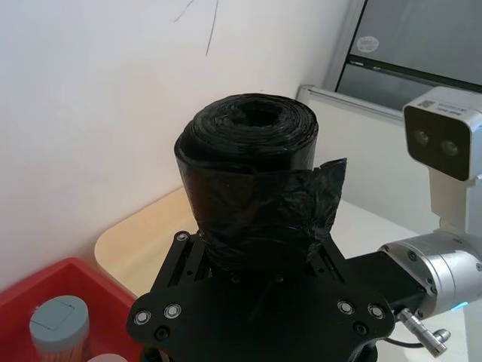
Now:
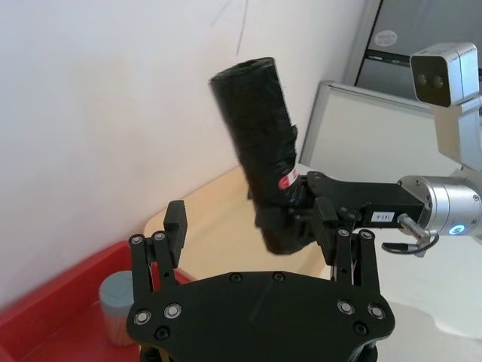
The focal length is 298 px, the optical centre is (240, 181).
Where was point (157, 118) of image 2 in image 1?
[110, 122]
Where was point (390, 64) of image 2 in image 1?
[371, 70]
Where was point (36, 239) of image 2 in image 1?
out of view
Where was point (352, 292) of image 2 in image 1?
on the gripper
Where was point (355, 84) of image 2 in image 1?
[336, 89]
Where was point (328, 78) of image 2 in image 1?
[308, 82]
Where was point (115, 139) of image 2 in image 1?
[57, 146]
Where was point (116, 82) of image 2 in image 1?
[55, 81]
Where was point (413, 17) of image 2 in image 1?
[396, 24]
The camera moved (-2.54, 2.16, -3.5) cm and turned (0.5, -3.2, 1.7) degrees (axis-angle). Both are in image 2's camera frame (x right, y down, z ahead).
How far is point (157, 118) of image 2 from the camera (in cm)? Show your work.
Same point in image 1: (110, 122)
Lens distortion: small
With the camera's turn undone = (110, 122) rotated by (-0.5, 3.2, -1.7) degrees = (128, 130)
Parallax in x = 128 - 157 = -29 px
Pixels from centre = 128 - 240 = -112 px
Depth = (focal length * move right - pixels from centre * move ahead) / parallax = (298 * (-2.54) - (-112) * (-3.5)) / (-29) = (-756.92 - 392) / (-29) = -1148.92 / (-29) = 39.6 cm
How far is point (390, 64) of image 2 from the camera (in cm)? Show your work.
Same point in image 1: (371, 70)
Lens distortion: small
With the camera's turn undone = (371, 70) rotated by (-0.5, 3.2, -1.7) degrees = (387, 66)
Parallax in x = 387 - 390 = -3 px, too small to triangulate
Depth ≈ 93.7 cm
